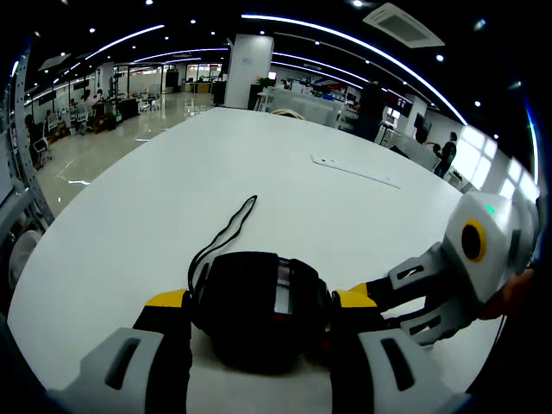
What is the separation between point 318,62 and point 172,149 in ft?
20.829

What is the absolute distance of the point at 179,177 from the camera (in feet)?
0.926

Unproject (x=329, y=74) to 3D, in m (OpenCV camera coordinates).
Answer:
(1.959, -4.425, 4.561)

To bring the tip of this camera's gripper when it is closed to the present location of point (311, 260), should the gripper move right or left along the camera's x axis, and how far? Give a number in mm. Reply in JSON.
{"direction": "right", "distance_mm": 45}

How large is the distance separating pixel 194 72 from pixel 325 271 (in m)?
6.952

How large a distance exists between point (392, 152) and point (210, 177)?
112.0 cm

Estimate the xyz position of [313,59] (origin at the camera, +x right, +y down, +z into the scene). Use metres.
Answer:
(1.420, -4.845, 4.275)

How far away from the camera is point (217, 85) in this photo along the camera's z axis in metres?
4.339

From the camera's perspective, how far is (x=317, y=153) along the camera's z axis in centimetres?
49.7

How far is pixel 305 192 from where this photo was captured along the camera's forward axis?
0.311 metres

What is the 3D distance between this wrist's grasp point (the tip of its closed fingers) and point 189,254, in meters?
0.108

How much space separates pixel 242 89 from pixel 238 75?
0.470 metres

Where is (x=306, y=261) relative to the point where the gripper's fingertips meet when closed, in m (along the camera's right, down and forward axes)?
(0.039, 0.002, 0.082)

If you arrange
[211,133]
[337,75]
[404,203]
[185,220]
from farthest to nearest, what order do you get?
[337,75] → [211,133] → [404,203] → [185,220]

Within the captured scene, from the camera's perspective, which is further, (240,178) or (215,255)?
(240,178)

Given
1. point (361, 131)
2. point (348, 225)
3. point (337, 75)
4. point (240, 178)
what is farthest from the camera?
point (337, 75)

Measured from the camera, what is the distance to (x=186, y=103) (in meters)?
4.242

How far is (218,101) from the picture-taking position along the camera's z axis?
4.548 metres

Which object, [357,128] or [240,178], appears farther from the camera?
[357,128]

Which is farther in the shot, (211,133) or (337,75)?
(337,75)

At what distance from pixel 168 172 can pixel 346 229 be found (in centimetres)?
31.6

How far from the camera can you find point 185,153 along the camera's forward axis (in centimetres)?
35.8

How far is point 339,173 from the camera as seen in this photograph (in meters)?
0.413

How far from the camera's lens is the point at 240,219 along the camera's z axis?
0.232 metres

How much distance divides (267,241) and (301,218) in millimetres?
68

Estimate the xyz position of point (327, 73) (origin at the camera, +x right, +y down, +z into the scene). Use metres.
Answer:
(1.899, -4.446, 4.551)

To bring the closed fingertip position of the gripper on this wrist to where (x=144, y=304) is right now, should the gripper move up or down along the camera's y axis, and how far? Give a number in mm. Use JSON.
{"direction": "down", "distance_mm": 29}
